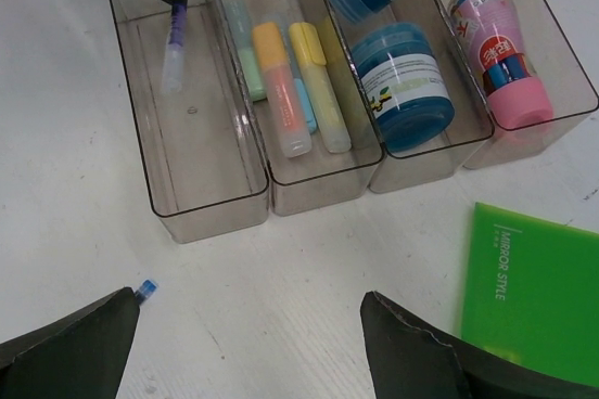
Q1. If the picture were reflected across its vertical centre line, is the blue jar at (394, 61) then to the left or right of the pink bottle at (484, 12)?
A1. Right.

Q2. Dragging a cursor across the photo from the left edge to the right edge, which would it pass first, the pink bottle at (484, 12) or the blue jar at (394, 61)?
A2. The blue jar.

